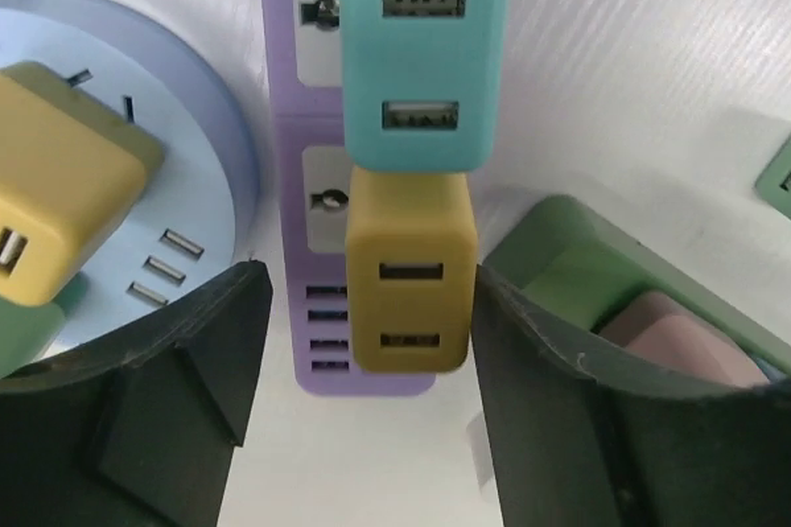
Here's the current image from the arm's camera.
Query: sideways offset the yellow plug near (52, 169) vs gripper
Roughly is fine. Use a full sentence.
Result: The lateral shift required before the jaws line up with the yellow plug near (52, 169) is 6 cm left.
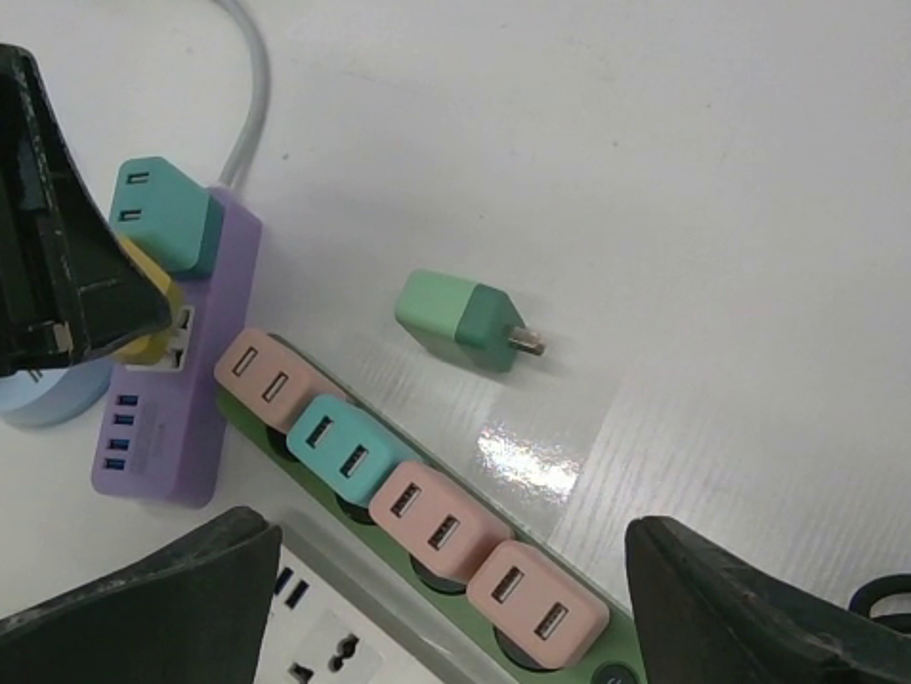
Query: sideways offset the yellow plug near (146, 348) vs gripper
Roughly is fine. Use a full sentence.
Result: The lateral shift required before the jaws line up with the yellow plug near (146, 348) is 14 cm left.
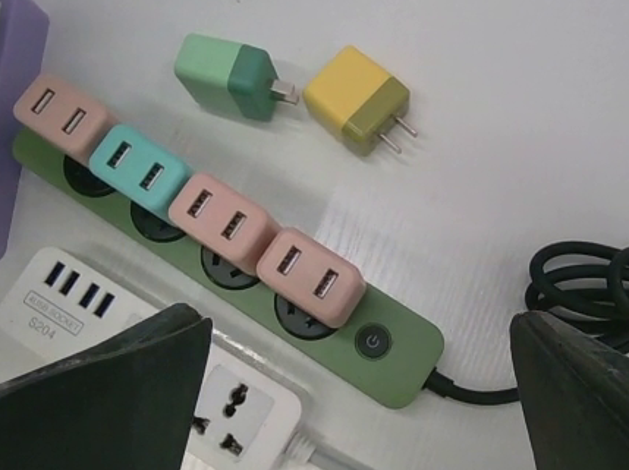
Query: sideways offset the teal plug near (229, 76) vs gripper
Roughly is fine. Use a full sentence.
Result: The lateral shift required before the jaws line up with the teal plug near (229, 76) is 7 cm left.
